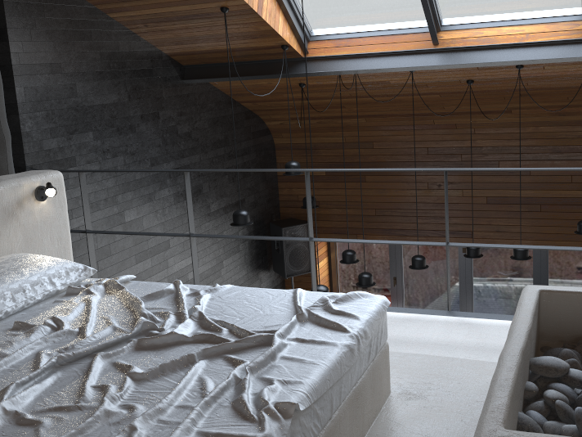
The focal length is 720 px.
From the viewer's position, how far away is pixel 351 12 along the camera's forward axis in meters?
6.81

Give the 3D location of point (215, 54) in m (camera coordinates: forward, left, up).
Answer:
(7.28, 0.76, 1.65)

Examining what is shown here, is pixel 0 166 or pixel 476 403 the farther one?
pixel 0 166

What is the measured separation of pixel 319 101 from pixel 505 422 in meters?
6.78

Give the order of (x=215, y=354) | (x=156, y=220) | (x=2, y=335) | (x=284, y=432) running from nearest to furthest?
(x=284, y=432)
(x=215, y=354)
(x=2, y=335)
(x=156, y=220)

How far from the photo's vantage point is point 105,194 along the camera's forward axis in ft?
21.5

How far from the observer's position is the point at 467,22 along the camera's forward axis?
6.55 metres

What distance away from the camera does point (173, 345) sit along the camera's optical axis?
8.69 feet

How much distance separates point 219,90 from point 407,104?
2.19 meters

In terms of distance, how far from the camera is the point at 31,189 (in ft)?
12.6

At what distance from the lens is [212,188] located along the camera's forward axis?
8319mm

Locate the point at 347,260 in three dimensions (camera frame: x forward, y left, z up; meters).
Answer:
(7.68, -0.60, -0.44)

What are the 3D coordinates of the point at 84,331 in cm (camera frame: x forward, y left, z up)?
(281, 79, -43)

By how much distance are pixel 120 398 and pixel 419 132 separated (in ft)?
23.9

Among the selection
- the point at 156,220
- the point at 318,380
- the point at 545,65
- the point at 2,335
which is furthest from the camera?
the point at 156,220

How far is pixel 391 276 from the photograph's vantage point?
1015cm

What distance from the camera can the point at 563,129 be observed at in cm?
834

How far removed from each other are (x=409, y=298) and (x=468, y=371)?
695cm

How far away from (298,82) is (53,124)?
2.94 meters

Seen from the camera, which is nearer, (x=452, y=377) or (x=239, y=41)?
(x=452, y=377)

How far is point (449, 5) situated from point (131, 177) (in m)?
3.35

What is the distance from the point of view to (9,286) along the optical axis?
10.3 feet

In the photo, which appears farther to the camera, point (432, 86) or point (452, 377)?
point (432, 86)
